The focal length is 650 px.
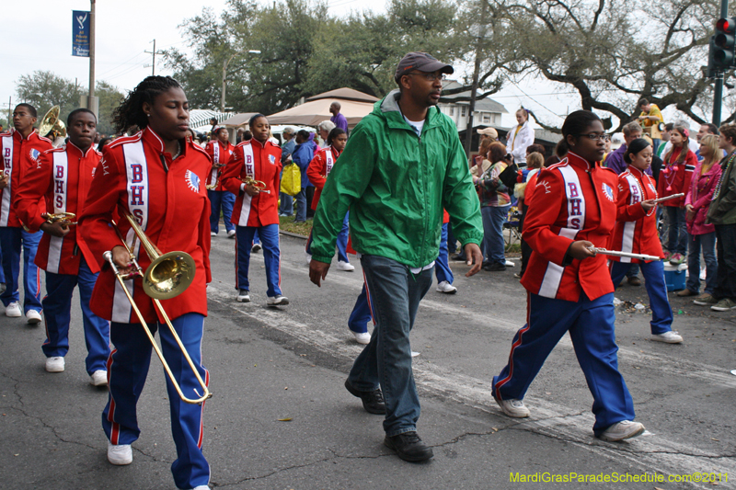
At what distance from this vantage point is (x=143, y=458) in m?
3.48

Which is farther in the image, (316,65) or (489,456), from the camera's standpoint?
(316,65)

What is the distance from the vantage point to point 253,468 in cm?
336

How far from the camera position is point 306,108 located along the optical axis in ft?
68.1

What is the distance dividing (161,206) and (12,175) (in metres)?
3.99

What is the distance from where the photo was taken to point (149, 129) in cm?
315

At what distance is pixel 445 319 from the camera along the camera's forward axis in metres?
6.89

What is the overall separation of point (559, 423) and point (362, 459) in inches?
53.4

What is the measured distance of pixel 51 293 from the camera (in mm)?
4848

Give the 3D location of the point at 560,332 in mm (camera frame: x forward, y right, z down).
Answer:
(3902, 1153, 523)

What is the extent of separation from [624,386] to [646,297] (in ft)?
16.2

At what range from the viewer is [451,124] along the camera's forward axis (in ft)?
12.5

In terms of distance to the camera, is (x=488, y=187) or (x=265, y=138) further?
(x=488, y=187)

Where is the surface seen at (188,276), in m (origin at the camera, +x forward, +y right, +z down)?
(2.89, -0.80, 0.14)

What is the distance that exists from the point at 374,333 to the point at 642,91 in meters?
24.5

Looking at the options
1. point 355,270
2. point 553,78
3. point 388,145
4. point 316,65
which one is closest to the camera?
point 388,145

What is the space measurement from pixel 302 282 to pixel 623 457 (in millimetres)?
5638

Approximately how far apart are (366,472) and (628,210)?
392 cm

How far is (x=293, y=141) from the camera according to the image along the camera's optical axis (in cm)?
1652

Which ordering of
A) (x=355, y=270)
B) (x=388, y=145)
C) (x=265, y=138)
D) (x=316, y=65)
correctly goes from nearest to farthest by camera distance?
(x=388, y=145) → (x=265, y=138) → (x=355, y=270) → (x=316, y=65)

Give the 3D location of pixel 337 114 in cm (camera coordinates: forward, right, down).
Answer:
(1372, -65, -275)

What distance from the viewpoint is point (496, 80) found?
34.4 m

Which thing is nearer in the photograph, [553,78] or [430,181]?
[430,181]
